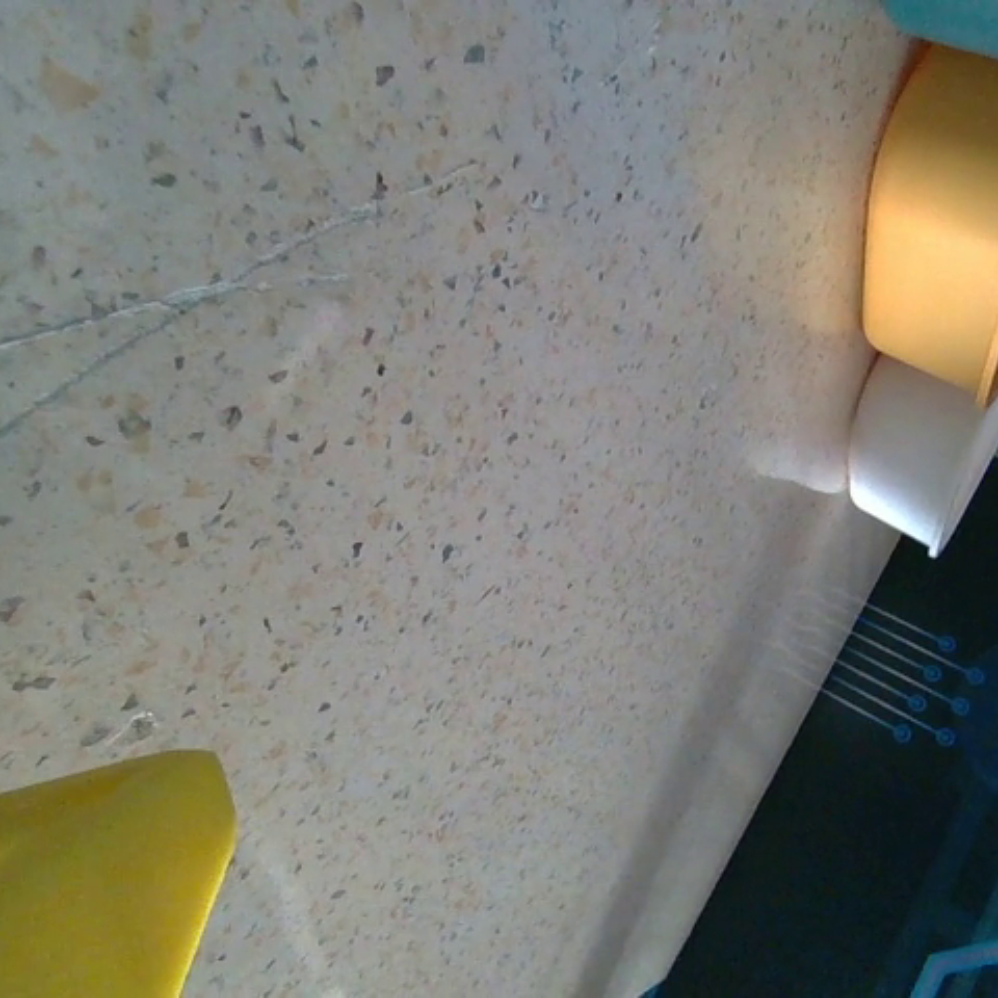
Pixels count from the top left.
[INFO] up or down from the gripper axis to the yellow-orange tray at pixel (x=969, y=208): up
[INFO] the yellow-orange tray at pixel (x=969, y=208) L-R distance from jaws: right: 11.6cm
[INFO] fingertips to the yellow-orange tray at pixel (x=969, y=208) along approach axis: 22.6cm
